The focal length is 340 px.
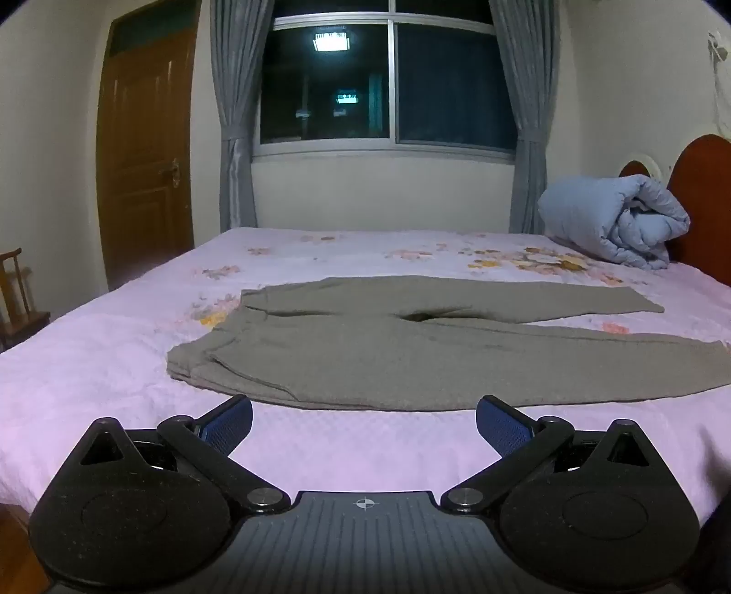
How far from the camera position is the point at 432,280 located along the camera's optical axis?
63.1cm

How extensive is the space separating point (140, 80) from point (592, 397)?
2.646 meters

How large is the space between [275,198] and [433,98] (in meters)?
1.109

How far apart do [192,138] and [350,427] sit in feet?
6.821

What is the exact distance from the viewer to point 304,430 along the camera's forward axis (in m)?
0.263

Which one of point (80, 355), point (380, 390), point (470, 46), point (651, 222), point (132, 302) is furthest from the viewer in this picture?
point (470, 46)

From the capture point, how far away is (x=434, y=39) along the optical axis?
5.022 feet

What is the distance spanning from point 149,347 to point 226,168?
1.535m

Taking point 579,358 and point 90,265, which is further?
point 90,265

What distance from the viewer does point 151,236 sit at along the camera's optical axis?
6.104 ft

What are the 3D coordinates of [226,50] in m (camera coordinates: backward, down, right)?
(-1.351, -1.479, -0.775)

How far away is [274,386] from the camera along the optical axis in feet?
1.023

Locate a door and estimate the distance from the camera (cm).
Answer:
(142, 151), 165.6 cm

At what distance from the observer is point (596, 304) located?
0.559 metres

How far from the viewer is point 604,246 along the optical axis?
919 mm

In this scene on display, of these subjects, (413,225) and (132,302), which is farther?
(413,225)

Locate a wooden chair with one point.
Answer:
[21, 297]

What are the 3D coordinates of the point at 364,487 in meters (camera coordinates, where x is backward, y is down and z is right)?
(-0.210, 0.116, 0.000)

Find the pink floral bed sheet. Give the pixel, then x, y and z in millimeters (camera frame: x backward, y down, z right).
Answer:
(92,366), at (-341, 67, -362)

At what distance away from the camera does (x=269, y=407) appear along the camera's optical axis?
0.956 ft
